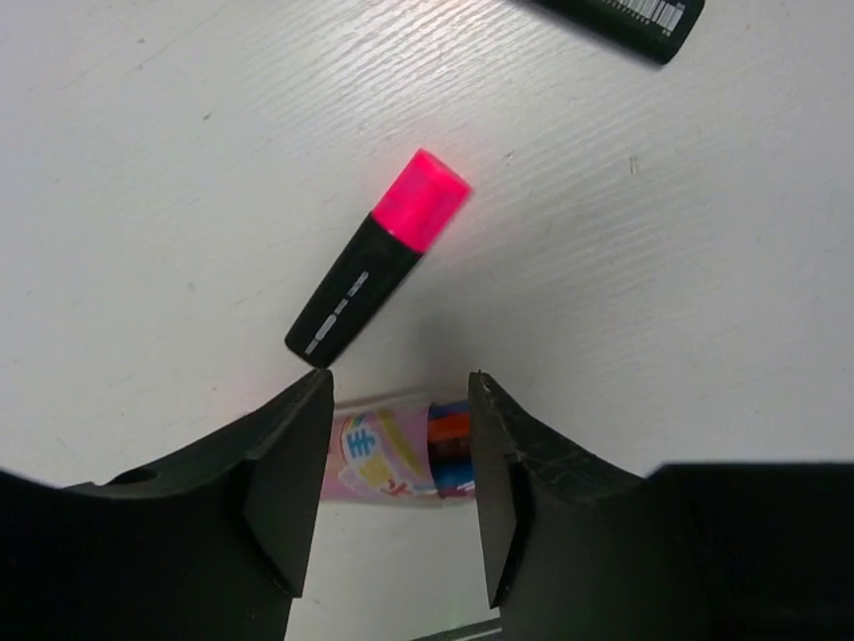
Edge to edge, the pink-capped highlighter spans 26 mm.
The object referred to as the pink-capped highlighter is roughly 103 mm long.
